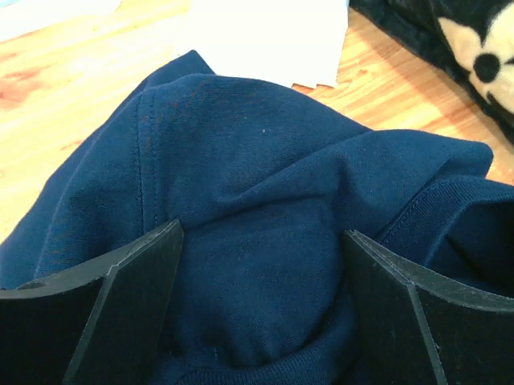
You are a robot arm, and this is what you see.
How much more forward travel do the fingers need to be level with the ribbed navy cloth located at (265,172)? -> 11 mm
Compute the lateral displacement of the ribbed navy cloth from the center of the fingertips. -> Right 2 mm
